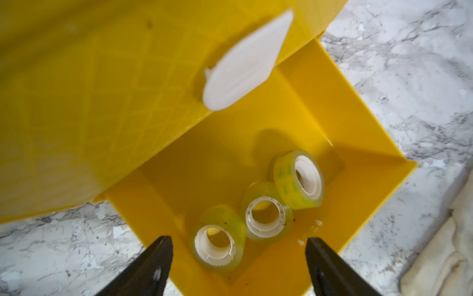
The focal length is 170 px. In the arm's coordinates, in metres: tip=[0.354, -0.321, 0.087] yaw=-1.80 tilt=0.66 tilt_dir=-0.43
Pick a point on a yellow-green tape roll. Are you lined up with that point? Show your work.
Yellow-green tape roll: at (291, 163)
Going straight down, the gripper lands at: (231, 226)
Gap right in the picture ≈ 0.048 m
Gap up in the picture ≈ 0.046 m
Picture right, in the arm's axes = (cos(yaw), sin(yaw)) = (cos(-1.80), sin(-1.80)) = (-0.227, -0.974)
Picture up, in the arm's axes = (-sin(yaw), cos(yaw)) = (0.974, -0.227)
Move = gap right × picture right + gap up × picture up = 0.048 × (-0.227, -0.974) + 0.046 × (0.974, -0.227) = (0.034, -0.057) m
Target = tip + move = (0.354, -0.321) + (0.034, -0.057) = (0.388, -0.378) m
Distance to move = √(0.034² + (-0.057)²) = 0.066 m
Lined up (within 0.02 m)? 0.066 ≥ 0.02, so no
